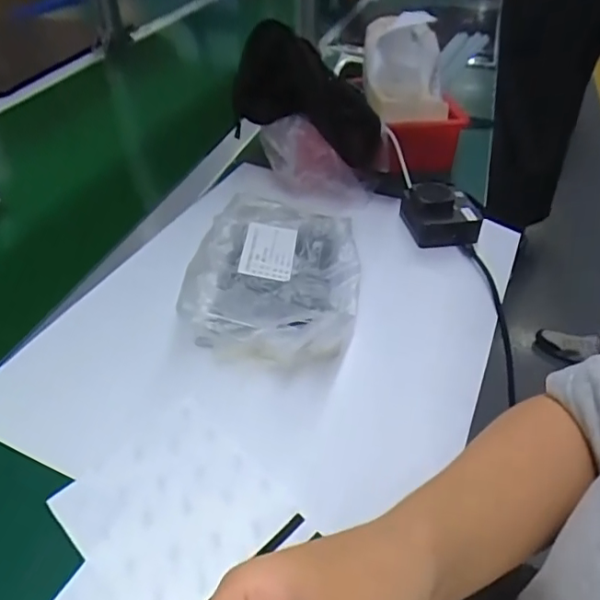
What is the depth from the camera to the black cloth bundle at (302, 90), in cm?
64.3
